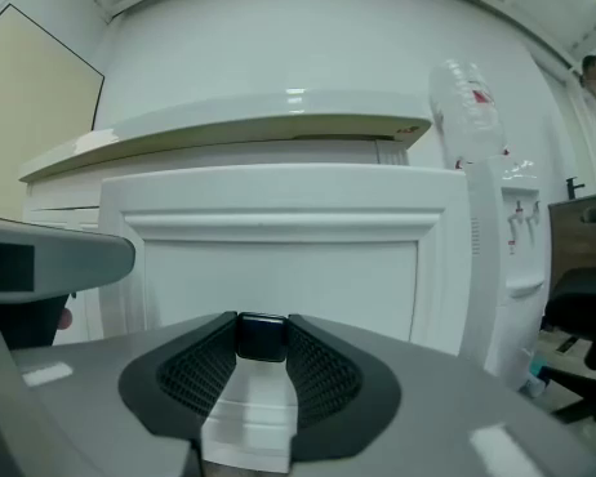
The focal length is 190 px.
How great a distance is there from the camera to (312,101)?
0.214 meters

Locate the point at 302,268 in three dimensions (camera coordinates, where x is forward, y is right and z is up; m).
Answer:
(0.125, 0.003, -0.019)

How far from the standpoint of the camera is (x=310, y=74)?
72.3 centimetres

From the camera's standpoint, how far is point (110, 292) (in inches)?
4.33

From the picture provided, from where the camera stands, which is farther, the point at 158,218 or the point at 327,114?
the point at 327,114

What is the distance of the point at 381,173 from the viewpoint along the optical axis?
0.131 m

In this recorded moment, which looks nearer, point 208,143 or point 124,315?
point 124,315

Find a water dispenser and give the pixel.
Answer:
(501, 221)

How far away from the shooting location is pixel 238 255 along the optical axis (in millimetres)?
122

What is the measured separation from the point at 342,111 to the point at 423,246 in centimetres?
18.7

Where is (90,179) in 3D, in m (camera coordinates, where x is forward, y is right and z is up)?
(0.247, -0.405, 0.111)

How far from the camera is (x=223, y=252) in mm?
122

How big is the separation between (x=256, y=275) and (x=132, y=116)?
125.3 centimetres

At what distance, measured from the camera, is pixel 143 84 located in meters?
0.715

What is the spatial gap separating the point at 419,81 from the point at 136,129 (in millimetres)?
1169

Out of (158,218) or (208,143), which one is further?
(208,143)

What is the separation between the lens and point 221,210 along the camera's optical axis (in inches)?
4.83
